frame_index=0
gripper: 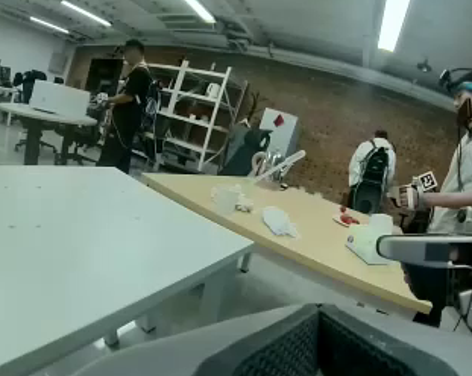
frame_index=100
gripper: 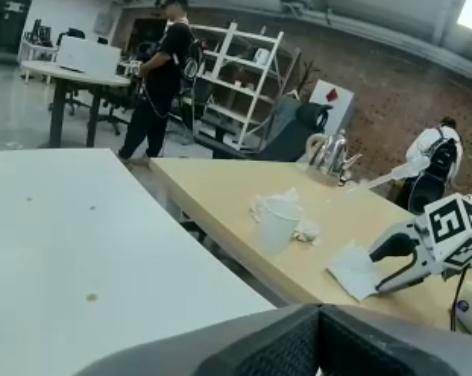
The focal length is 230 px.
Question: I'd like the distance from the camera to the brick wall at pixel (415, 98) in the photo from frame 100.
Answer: From the lens, the brick wall at pixel (415, 98) in the photo from frame 100 is about 99.0 inches away.

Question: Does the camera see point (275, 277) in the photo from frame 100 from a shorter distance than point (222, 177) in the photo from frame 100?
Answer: yes

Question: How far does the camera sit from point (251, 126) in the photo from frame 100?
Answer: Point (251, 126) in the photo from frame 100 has a depth from the camera of 150.0 inches.

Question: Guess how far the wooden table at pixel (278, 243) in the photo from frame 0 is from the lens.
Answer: The z-distance from the camera to the wooden table at pixel (278, 243) in the photo from frame 0 is 22.1 inches.

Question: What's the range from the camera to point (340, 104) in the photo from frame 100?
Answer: The distance from the camera to point (340, 104) in the photo from frame 100 is 104.0 inches.

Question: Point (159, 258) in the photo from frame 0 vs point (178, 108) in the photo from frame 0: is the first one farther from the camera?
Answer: no

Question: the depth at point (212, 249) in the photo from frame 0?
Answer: Along the camera's viewing axis, point (212, 249) in the photo from frame 0 is 17.7 inches out.

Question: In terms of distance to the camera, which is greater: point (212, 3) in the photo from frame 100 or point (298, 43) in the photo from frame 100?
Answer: Of the pair point (212, 3) in the photo from frame 100 and point (298, 43) in the photo from frame 100, the one farther out is point (212, 3) in the photo from frame 100.

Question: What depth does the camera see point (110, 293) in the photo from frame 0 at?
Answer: Point (110, 293) in the photo from frame 0 lies at roughly 10.7 inches from the camera.

